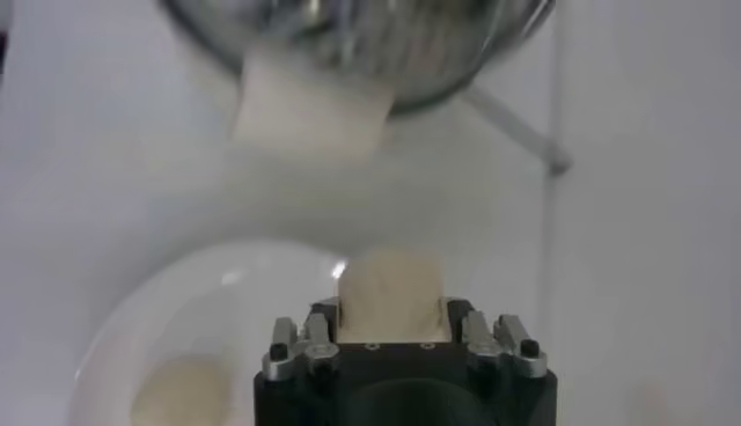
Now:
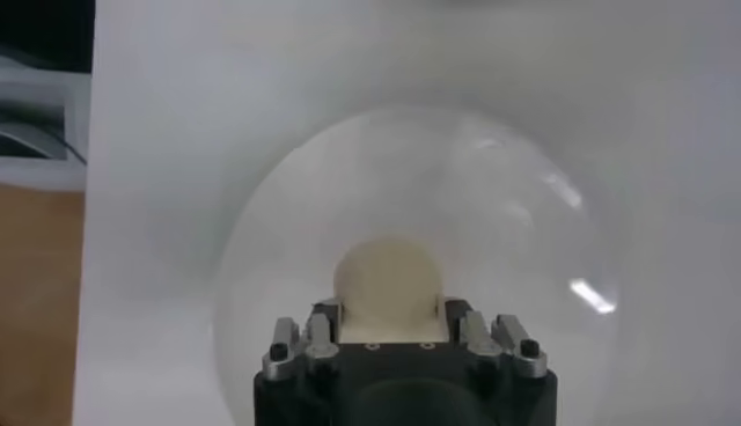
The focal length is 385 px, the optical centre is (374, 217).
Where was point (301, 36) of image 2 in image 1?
[175, 178]
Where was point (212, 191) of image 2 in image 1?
[81, 304]
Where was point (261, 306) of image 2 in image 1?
[115, 402]
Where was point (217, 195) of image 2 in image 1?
[85, 307]
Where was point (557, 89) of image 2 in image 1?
[385, 224]
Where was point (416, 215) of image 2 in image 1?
[258, 325]
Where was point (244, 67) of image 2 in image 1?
[122, 202]
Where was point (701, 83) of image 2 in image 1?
[496, 222]
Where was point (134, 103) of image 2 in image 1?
[15, 229]
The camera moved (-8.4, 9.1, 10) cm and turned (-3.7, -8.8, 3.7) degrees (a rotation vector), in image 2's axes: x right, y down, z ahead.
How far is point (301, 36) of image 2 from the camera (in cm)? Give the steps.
Same point in image 1: (175, 178)
Lens distortion: small
Corrected for the turn = (175, 178) rotated by (3.7, 8.8, -3.7) degrees = (241, 166)
Disparity in y = 166 - 36 = 130 px
Pixels from centre = 166 - 217 = -51 px
Depth = (focal length · move down - pixels from centre · move ahead) / disparity = (385 · 9.1 - (-51) · 10) / 130 = (3503.5 - (-510)) / 130 = 4013.5 / 130 = 30.9 cm
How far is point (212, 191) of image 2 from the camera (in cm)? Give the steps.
Same point in image 1: (81, 304)
Lens distortion: small
Corrected for the turn = (81, 304) rotated by (3.7, 8.8, -3.7) degrees = (173, 286)
Disparity in y = 286 - 191 = 95 px
Pixels from centre = 286 - 217 = 69 px
Depth = (focal length · move down - pixels from centre · move ahead) / disparity = (385 · 9.1 - 69 · 10) / 95 = (3503.5 - 690) / 95 = 2813.5 / 95 = 29.6 cm
